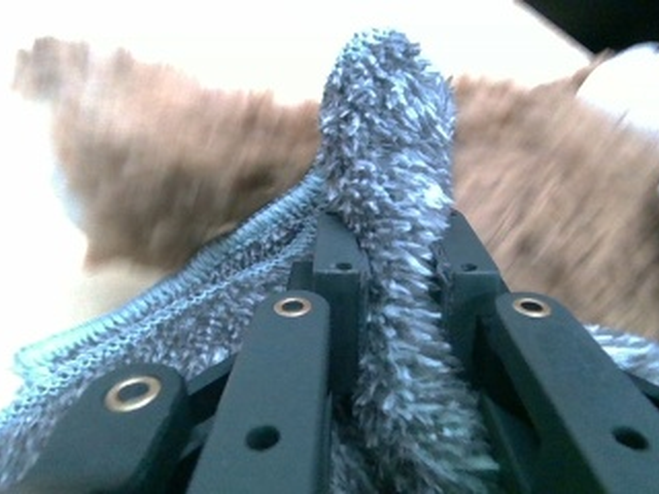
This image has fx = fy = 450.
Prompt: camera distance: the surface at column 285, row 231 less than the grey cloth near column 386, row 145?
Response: no

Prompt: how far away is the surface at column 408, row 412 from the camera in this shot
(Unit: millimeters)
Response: 77 millimeters

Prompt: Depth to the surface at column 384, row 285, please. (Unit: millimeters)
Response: 89 millimeters

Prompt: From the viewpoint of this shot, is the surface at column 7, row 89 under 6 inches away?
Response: no

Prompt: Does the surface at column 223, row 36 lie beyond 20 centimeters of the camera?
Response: yes

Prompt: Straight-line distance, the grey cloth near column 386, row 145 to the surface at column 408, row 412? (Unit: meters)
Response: 0.057 meters

